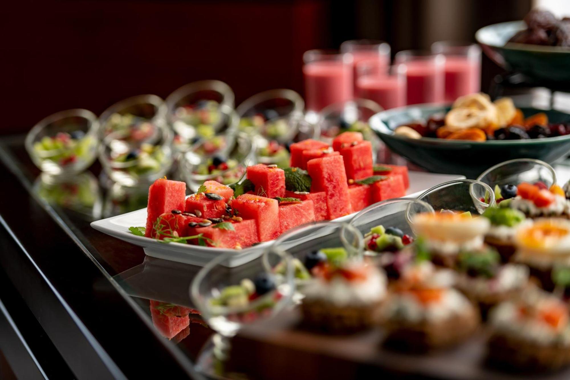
How far is the dried fruit in bowl at [468, 134] from me, looking through this camera? Reply in plain English.
986 millimeters from the camera.
Which is at a greater distance from the camera, the watermelon slice on plate at [331, 184] or the tall drinking glass at [326, 78]? Reply in plain English.
Farther: the tall drinking glass
What's the distance to pixel [551, 53] from the camera position? Reply in plain English.
About 1044 millimeters.
Looking at this photo, what's the depth of pixel [386, 87]? Reply in plain English.
Somewhere near 1349 millimeters.
how much farther is pixel [335, 61] compared to pixel [243, 213]
Reply in plain English.
Depth difference is 607 millimeters.
Estimate how far the watermelon slice on plate at [331, 184] lies from the tall drinking glass at [326, 78] in the physical scene. Reply in plain English.
Straight line: 549 millimeters.
